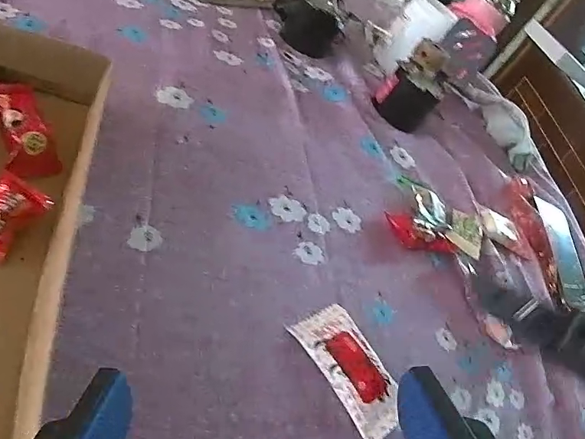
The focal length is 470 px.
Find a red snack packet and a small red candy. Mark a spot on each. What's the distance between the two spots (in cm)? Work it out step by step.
Red snack packet: pixel (24, 129), depth ≈ 22.1 cm
Small red candy: pixel (344, 348), depth ≈ 25.7 cm
Offset across the image ≈ 20.7 cm
Depth offset = 25.7 - 22.1 = 3.6 cm
Distance = sqrt(offset across the image^2 + depth offset^2) = sqrt(20.7^2 + 3.6^2) = 21.0 cm
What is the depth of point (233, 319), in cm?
24.2
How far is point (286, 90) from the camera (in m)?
0.392
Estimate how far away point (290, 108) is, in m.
0.379
